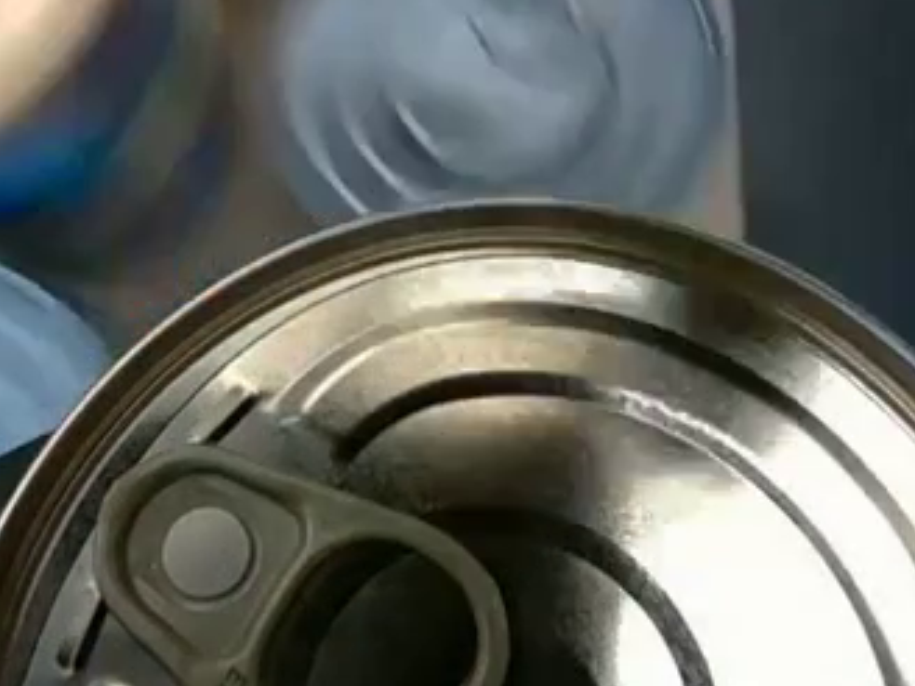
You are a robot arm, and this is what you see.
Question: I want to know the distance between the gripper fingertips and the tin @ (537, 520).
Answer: 33 millimeters

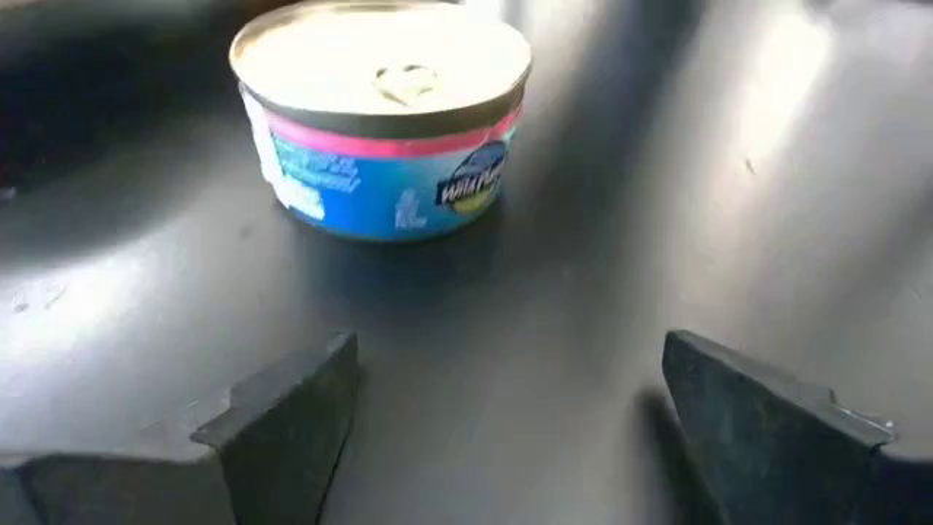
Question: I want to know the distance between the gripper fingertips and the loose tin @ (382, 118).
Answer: 62 millimeters

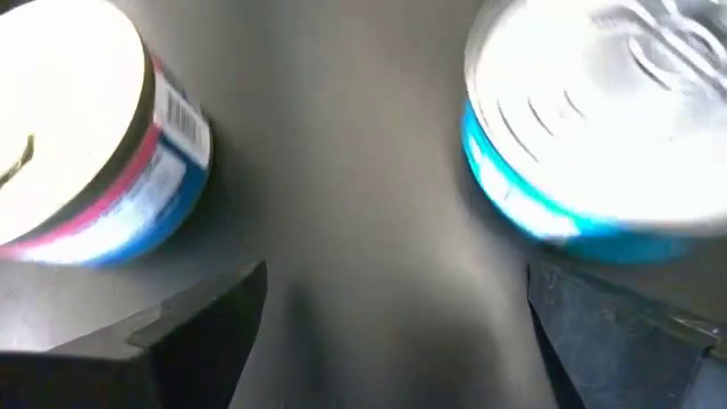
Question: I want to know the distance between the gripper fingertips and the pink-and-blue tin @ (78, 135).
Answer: 94 millimeters

